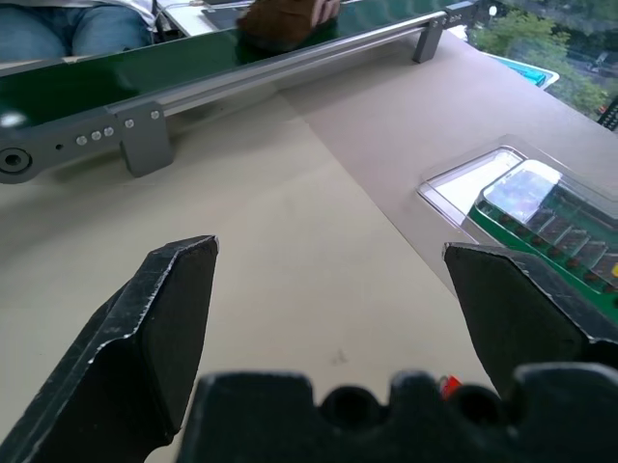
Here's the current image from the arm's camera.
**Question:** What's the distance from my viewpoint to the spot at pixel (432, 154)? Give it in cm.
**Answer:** roughly 43.8 cm

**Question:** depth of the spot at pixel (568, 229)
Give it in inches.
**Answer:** roughly 13.0 in

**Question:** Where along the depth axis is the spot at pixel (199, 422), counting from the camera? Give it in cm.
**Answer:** roughly 4.4 cm

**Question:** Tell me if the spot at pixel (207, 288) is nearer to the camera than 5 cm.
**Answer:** no

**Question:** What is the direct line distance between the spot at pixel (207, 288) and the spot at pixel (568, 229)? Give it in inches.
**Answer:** roughly 13.7 in

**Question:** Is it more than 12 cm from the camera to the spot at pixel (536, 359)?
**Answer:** no

